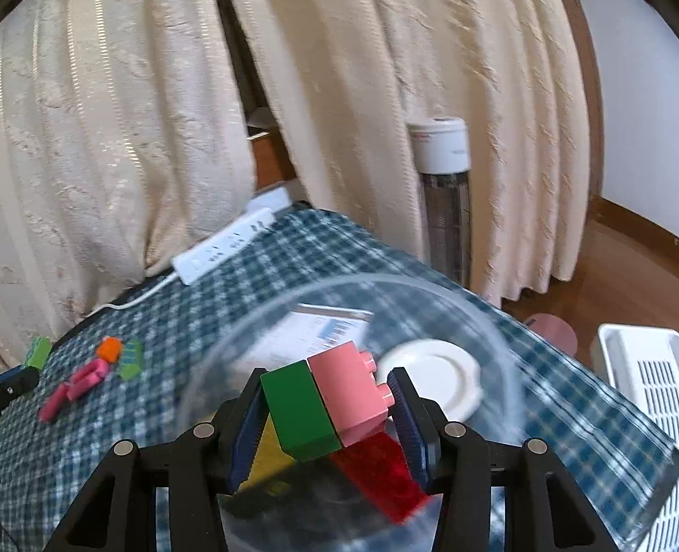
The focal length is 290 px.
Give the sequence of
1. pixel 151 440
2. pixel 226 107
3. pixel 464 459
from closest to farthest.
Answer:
1. pixel 464 459
2. pixel 151 440
3. pixel 226 107

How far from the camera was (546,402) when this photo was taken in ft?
0.45

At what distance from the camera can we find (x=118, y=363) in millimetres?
288

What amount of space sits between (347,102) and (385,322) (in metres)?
0.37

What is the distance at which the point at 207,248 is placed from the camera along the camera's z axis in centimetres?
41.5

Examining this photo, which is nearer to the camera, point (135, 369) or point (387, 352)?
point (387, 352)

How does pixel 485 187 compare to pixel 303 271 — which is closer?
pixel 303 271

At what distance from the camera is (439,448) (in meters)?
0.07

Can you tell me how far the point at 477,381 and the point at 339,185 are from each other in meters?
0.47

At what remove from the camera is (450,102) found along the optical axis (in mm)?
602

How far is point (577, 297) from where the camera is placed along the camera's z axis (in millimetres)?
1020

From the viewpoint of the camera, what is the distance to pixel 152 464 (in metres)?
0.06

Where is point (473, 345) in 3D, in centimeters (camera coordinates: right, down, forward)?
(9.0, 4.5, 17.5)

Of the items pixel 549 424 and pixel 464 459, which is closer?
pixel 464 459

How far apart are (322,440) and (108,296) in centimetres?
58.4

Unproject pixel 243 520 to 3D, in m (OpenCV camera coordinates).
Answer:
(-0.055, 0.140, 0.116)

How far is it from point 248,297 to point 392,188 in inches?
12.05

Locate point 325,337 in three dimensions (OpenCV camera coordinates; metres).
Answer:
(-0.009, 0.041, 0.193)

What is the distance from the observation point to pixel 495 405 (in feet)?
0.43

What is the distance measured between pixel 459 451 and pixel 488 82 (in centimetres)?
73.6

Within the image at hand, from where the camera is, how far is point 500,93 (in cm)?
51.0

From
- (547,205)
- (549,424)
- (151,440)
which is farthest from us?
(547,205)

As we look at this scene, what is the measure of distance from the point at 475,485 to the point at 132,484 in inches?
3.30
